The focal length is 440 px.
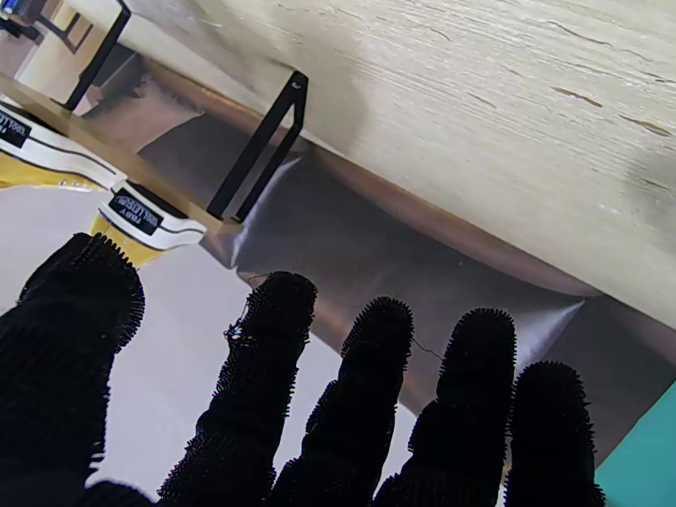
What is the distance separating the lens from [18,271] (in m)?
0.685

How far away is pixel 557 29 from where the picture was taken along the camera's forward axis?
18.4cm

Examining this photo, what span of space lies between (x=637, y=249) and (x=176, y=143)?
2.173 feet

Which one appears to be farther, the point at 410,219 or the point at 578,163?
the point at 410,219

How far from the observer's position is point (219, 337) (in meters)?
0.600

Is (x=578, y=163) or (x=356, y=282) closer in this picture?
(x=578, y=163)

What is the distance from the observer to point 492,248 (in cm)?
50.5

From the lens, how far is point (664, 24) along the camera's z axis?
0.506ft

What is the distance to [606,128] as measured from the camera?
8.76 inches

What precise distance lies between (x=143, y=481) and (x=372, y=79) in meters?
0.581

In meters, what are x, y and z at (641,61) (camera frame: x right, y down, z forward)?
(0.110, -0.070, 0.174)

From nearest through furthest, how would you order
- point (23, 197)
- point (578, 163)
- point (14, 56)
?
point (578, 163) → point (23, 197) → point (14, 56)

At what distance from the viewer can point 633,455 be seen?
19.8 cm

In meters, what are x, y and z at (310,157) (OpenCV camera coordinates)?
(-0.041, -0.135, 0.631)

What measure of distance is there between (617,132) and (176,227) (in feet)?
1.017

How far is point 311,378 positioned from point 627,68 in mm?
458

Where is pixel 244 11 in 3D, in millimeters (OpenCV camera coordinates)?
(-77, -198, 363)

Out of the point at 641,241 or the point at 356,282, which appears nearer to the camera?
the point at 641,241

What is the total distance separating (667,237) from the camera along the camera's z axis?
28.0cm

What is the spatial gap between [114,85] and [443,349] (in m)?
0.777

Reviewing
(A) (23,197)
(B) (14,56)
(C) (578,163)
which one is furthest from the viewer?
(B) (14,56)

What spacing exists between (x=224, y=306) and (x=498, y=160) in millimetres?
419

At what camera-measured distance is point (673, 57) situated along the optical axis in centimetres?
16.4
